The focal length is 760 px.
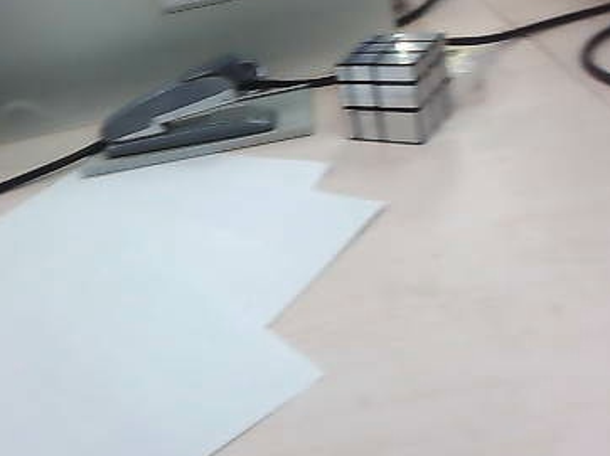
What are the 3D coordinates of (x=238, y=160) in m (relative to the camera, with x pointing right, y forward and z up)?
(-0.048, 0.544, 0.048)

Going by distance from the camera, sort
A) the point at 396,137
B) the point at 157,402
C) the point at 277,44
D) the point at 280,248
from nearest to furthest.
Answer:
the point at 157,402 < the point at 280,248 < the point at 396,137 < the point at 277,44

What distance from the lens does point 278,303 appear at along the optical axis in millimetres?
388

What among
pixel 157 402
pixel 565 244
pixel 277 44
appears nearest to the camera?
pixel 157 402

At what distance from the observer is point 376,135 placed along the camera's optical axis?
1.720ft

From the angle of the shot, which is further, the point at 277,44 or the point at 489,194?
the point at 277,44

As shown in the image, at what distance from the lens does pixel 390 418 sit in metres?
0.31

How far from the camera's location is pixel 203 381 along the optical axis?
34.9 centimetres

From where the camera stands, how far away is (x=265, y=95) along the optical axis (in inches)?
24.71

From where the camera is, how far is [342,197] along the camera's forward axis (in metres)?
0.47

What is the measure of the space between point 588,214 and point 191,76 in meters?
0.29

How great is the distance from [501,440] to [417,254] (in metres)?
0.13

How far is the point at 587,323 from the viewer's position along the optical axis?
337 mm

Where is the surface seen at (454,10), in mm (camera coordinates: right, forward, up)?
(142, 732, 207)

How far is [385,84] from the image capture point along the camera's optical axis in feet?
1.64

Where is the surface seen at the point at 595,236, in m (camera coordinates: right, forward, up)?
(0.143, 0.389, -0.004)

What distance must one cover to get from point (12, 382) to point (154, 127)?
25.4cm

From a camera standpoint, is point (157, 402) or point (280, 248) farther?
point (280, 248)

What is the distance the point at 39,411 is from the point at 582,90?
402 mm

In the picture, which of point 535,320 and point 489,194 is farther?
point 489,194

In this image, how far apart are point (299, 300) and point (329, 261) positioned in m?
0.04

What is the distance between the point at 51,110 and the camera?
0.66 meters

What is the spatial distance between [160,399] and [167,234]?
0.15 meters
